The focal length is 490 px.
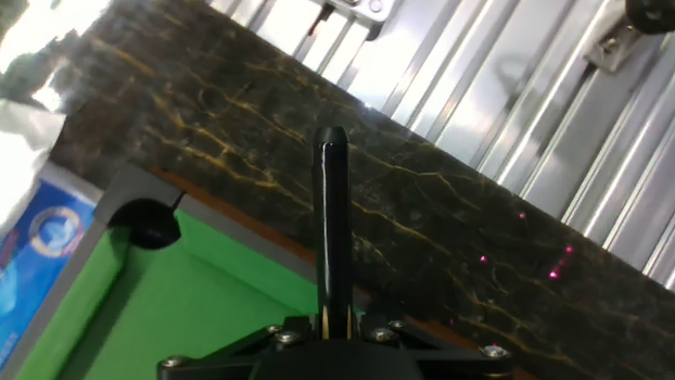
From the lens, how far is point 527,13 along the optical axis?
37.9cm

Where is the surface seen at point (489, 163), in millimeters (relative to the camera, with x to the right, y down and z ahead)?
(118, -21, 377)

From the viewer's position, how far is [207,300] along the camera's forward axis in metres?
0.306

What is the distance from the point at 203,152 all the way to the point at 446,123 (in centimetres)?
18.4

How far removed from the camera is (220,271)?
0.307 meters

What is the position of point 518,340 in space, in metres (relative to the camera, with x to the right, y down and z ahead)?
(0.137, 0.114, 0.372)

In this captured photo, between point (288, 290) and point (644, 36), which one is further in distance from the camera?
point (644, 36)

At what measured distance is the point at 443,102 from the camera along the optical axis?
37.5cm

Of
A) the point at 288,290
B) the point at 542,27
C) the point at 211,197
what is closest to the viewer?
the point at 288,290

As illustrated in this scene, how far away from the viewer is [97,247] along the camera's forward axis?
28.6 centimetres

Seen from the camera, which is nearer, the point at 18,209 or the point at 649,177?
the point at 18,209

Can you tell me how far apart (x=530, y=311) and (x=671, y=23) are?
0.228 m

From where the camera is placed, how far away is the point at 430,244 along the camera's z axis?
37.0 centimetres

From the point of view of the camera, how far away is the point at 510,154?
14.89 inches

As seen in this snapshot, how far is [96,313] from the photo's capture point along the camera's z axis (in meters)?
0.299

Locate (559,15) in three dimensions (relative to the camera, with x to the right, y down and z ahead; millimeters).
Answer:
(173, -136, 381)

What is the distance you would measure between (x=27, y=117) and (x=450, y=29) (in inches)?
12.27

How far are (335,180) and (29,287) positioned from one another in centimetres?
25.3

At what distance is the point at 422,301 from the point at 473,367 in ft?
0.835

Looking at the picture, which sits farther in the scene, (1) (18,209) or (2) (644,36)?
(2) (644,36)

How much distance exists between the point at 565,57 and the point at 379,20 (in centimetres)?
15.1

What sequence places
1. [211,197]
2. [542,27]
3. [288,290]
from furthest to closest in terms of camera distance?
[542,27] → [211,197] → [288,290]

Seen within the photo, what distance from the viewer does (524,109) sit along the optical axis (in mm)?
379
